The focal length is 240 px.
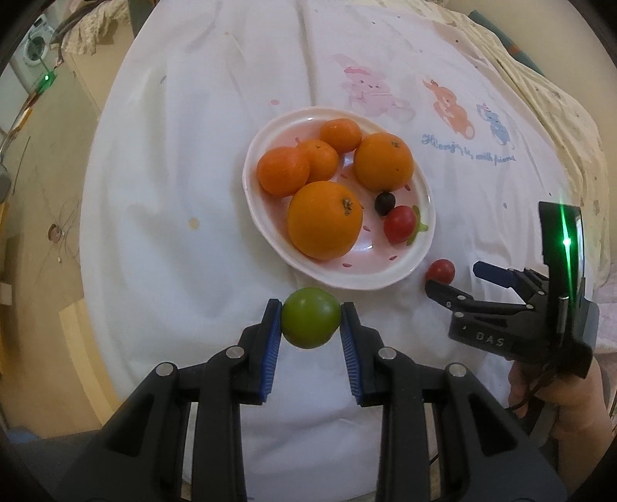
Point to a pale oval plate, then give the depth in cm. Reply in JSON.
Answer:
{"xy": [266, 228], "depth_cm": 17.7}

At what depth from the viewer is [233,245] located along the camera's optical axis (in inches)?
7.14

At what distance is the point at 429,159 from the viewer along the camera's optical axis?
0.269 m

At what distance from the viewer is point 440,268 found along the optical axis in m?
0.217

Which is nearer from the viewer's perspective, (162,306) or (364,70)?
(162,306)

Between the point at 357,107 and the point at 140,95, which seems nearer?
the point at 140,95

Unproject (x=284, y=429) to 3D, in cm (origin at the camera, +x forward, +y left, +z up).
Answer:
(14.6, 2.1, -14.2)

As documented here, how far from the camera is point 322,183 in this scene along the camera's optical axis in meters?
0.174

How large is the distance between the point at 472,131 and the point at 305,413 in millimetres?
491

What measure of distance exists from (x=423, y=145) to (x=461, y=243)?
5.46 inches

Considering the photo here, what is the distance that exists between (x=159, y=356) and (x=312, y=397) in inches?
4.85

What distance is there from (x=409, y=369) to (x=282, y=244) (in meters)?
0.131

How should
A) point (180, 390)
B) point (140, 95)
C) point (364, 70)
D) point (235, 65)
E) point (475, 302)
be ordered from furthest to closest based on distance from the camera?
point (364, 70), point (235, 65), point (140, 95), point (475, 302), point (180, 390)

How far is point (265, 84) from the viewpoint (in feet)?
0.790

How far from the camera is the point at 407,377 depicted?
0.211 feet

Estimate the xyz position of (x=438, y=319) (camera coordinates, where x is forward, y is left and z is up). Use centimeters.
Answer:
(21.5, -13.4, -7.4)

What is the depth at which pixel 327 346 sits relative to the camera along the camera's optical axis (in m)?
0.186

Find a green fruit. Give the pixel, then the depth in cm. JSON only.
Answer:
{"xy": [310, 322], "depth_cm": 10.9}

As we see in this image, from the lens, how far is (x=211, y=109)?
0.208 m
